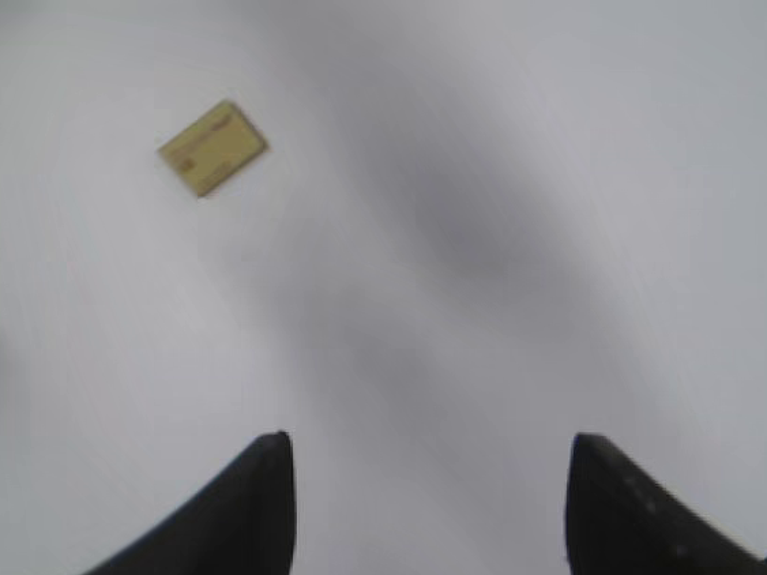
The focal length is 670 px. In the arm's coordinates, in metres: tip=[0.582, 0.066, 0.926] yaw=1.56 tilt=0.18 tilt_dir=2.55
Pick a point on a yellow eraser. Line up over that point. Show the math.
Yellow eraser: pixel (211, 147)
Where the gripper would land: (389, 311)
Error right in the image: about -0.065 m
Error up in the image: about 0.061 m
Image right, in the arm's axes = (cos(yaw), sin(yaw)) = (cos(1.56), sin(1.56)) = (0.011, 1.000)
Image up, in the arm's axes = (-sin(yaw), cos(yaw)) = (-1.000, 0.011)
Move = error right * image right + error up * image up = -0.065 * (0.011, 1.000) + 0.061 * (-1.000, 0.011) = (-0.062, -0.064) m
Goal = tip + move = (0.582, 0.066) + (-0.062, -0.064) = (0.520, 0.002) m
Length of the move = sqrt((-0.062)^2 + (-0.064)^2) = 0.089 m
Lined up before the move (within 0.02 m)? 0.089 >= 0.02, so no
